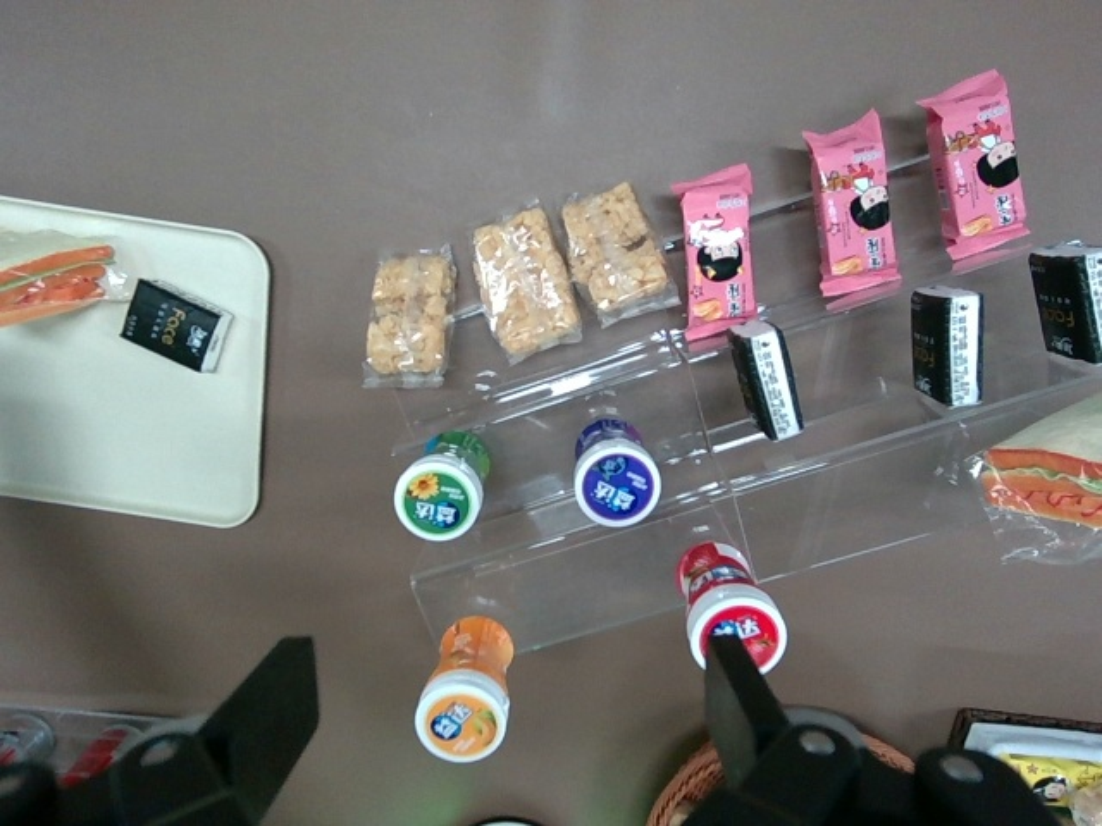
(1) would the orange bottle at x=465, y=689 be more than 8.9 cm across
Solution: nope
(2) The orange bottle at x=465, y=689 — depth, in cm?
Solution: about 38.7 cm
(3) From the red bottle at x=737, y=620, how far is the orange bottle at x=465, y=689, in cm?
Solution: about 16.3 cm
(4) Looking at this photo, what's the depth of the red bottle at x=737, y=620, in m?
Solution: about 0.377 m
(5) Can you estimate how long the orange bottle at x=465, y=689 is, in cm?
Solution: about 9.4 cm
